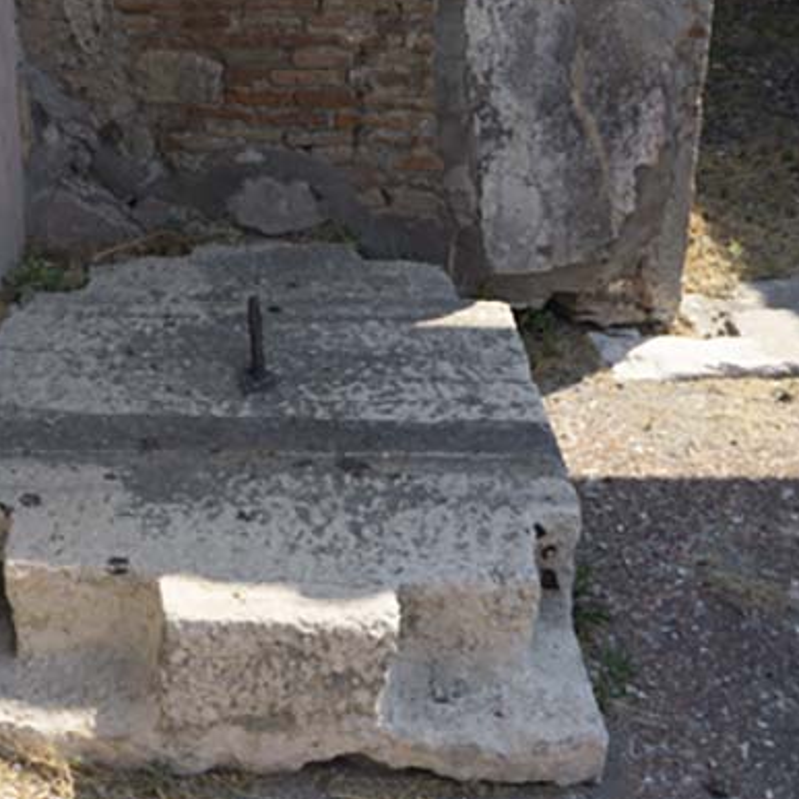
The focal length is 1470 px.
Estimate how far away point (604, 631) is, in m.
3.482
